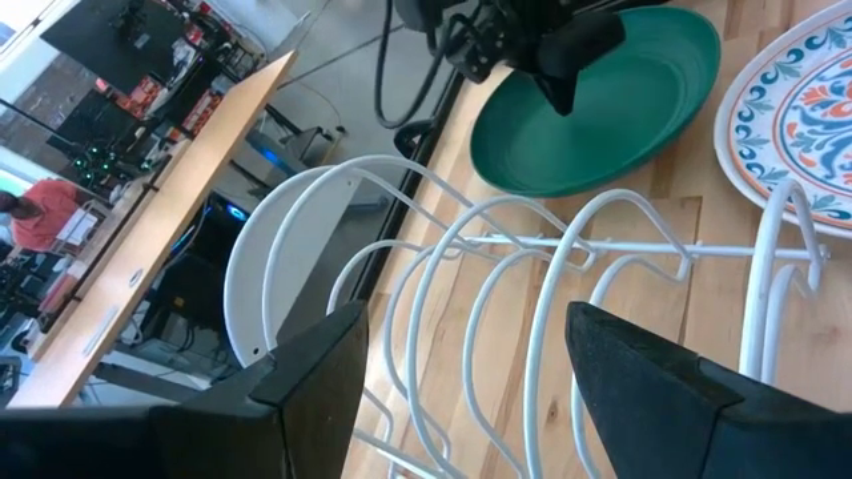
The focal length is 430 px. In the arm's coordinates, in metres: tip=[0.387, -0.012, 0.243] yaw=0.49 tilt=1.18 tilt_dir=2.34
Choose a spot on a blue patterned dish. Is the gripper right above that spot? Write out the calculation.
Blue patterned dish: at (782, 132)
Spot straight below the gripper: below the image
Offset right in the image ~ 0.165 m
Offset up in the image ~ 0.225 m
Image right, in the arm's axes = (cos(yaw), sin(yaw)) = (cos(0.49), sin(0.49)) = (0.882, 0.471)
Image up, in the arm's axes = (-sin(yaw), cos(yaw)) = (-0.471, 0.882)
Move = offset right * image right + offset up * image up = 0.165 * (0.882, 0.471) + 0.225 * (-0.471, 0.882) = (0.040, 0.276) m
New position = tip + move = (0.387, -0.012) + (0.040, 0.276) = (0.427, 0.264) m
Distance to move = sqrt(0.040**2 + 0.276**2) = 0.279 m
Lined up (within 0.02 m)? 0.279 >= 0.02, so no
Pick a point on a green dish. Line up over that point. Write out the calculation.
Green dish: at (546, 155)
Spot straight below the gripper: below the image
Offset right in the image ~ -0.009 m
Offset up in the image ~ 0.334 m
Image right, in the arm's axes = (cos(yaw), sin(yaw)) = (cos(0.49), sin(0.49)) = (0.882, 0.471)
Image up, in the arm's axes = (-sin(yaw), cos(yaw)) = (-0.471, 0.882)
Move = offset right * image right + offset up * image up = -0.009 * (0.882, 0.471) + 0.334 * (-0.471, 0.882) = (-0.165, 0.290) m
New position = tip + move = (0.387, -0.012) + (-0.165, 0.290) = (0.222, 0.278) m
Distance to move = sqrt((-0.165)**2 + 0.290**2) = 0.334 m
Lined up already (within 0.02 m)? 0.334 >= 0.02, so no
